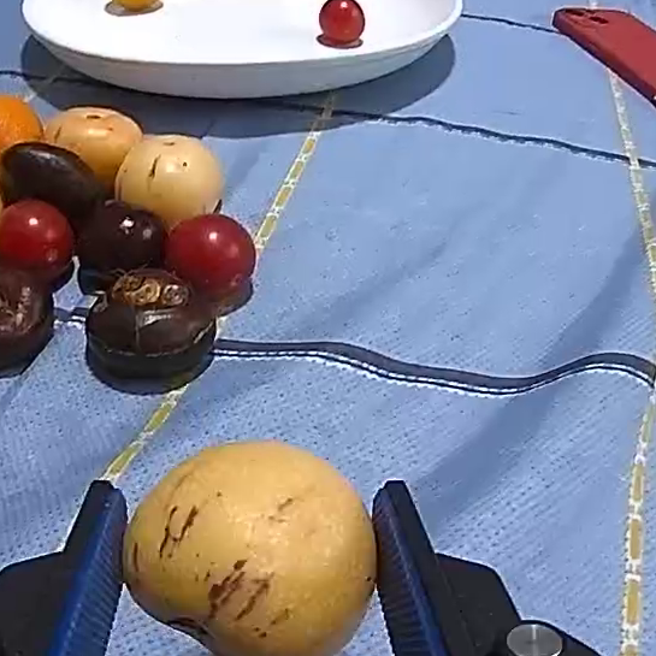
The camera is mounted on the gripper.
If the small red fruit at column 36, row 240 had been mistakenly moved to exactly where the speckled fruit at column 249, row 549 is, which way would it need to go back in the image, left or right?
Left.

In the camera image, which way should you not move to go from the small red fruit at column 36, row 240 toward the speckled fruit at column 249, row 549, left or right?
Left.

